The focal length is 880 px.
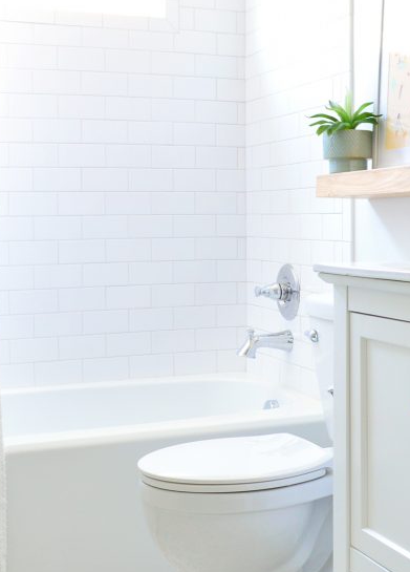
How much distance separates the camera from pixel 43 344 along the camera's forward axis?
11.2ft

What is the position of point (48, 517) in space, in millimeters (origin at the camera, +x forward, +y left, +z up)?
(2513, 438, -652)

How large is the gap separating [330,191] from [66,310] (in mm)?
1311

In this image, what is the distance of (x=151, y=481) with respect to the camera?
81.6 inches

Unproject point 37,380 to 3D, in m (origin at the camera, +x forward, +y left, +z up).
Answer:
(3.41, 0.64, -0.36)

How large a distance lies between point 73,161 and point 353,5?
1269 mm

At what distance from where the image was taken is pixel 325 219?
2911 mm

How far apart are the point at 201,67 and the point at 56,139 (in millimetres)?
668

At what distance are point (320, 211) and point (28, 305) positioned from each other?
1187 millimetres

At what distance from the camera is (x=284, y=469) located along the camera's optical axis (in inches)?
81.6

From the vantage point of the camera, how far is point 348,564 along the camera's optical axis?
69.8 inches

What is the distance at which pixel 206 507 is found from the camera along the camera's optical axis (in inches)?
79.0

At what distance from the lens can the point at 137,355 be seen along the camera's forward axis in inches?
139

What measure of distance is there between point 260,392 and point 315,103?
3.69ft

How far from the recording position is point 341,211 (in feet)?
9.14

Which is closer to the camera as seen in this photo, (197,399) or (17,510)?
(17,510)

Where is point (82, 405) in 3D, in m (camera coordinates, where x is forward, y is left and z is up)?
(3.41, 0.47, -0.46)

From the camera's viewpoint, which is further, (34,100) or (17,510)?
(34,100)

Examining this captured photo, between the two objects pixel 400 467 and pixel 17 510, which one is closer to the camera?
pixel 400 467

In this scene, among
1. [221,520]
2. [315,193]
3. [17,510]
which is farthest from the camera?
[315,193]

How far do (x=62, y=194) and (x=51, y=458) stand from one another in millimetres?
1236

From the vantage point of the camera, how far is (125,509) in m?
2.57

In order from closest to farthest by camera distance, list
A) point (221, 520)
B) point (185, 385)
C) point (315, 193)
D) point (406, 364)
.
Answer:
point (406, 364) → point (221, 520) → point (315, 193) → point (185, 385)
